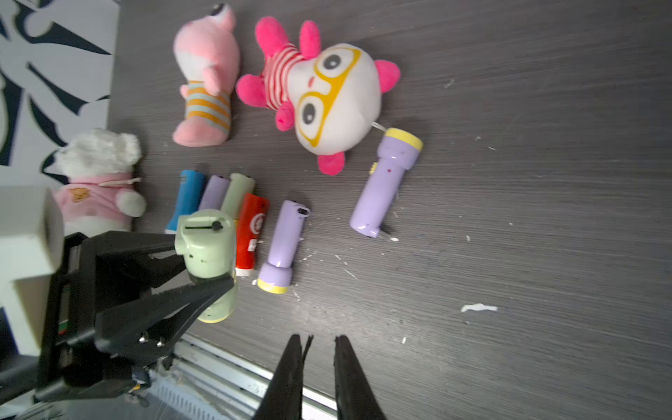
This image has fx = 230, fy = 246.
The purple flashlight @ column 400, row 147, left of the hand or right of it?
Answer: Right
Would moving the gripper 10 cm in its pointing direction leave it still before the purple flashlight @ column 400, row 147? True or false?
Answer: True
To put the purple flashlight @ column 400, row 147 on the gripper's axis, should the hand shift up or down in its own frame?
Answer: Up
